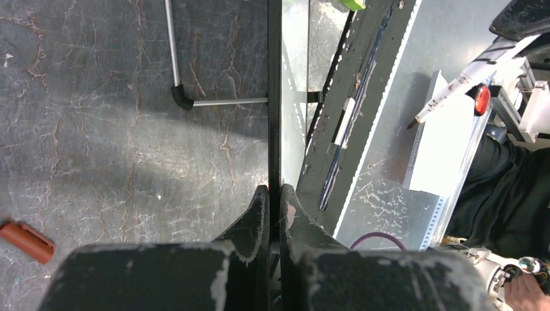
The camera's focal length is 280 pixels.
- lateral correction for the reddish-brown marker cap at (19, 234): left
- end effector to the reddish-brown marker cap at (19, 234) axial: 0.3 in
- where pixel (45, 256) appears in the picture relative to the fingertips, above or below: below
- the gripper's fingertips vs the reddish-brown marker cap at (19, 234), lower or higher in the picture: higher
